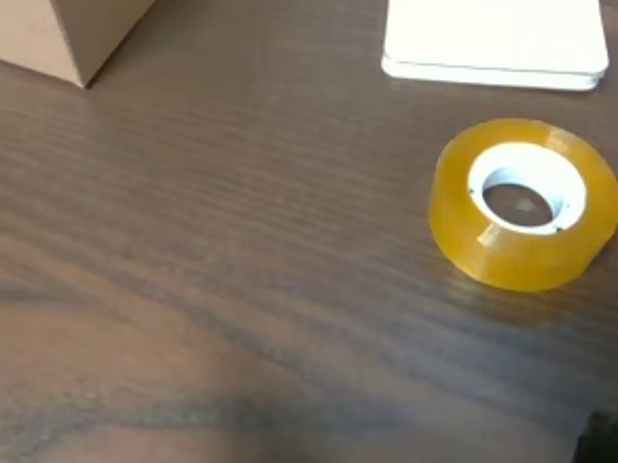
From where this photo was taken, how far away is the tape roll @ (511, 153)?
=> 8.8 in
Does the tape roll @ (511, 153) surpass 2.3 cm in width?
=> Yes
